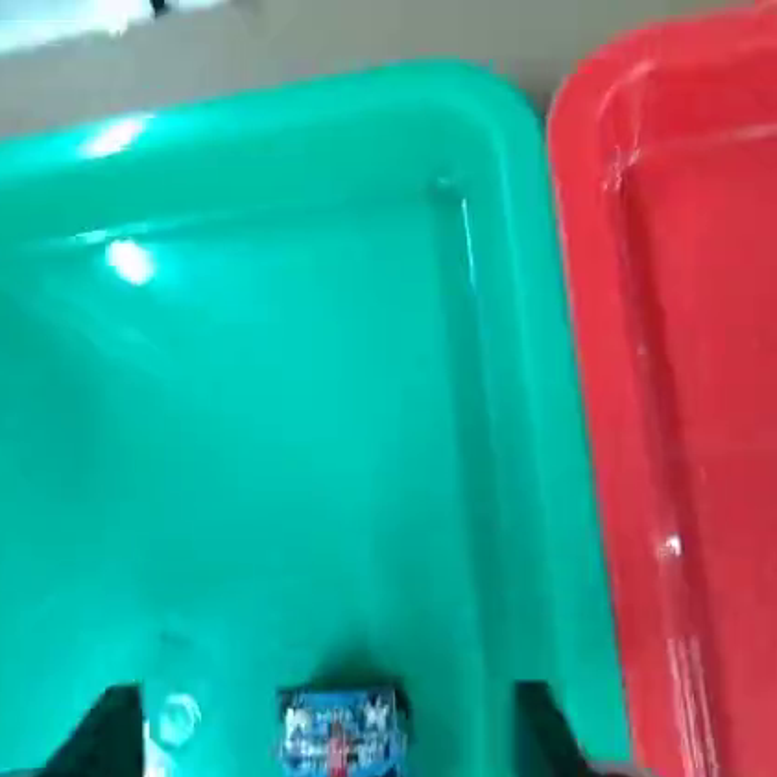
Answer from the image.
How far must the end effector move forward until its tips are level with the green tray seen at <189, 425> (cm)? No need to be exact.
9
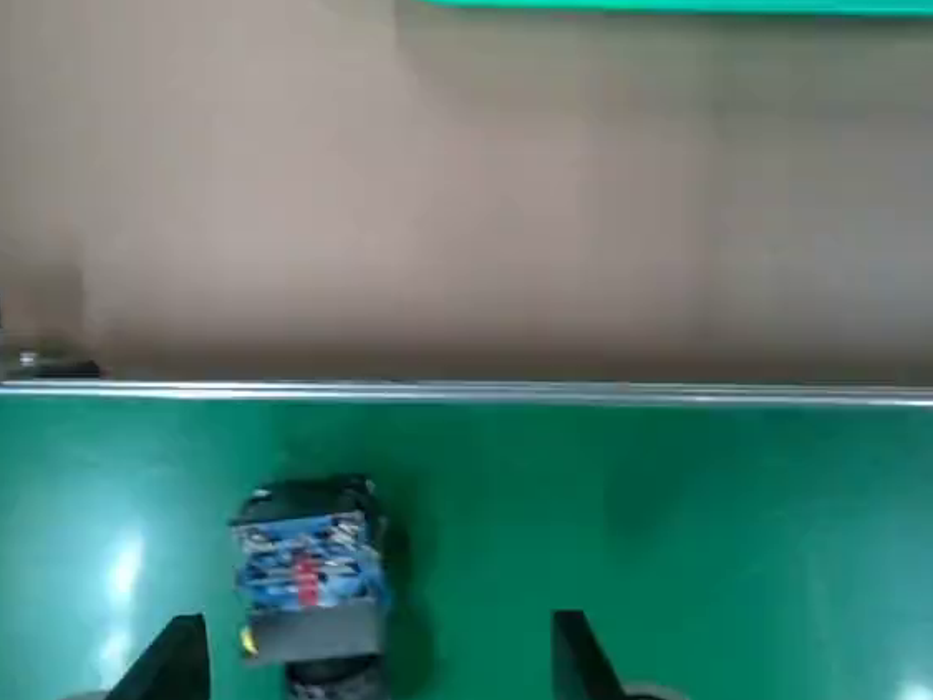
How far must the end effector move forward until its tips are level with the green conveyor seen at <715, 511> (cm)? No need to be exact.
3
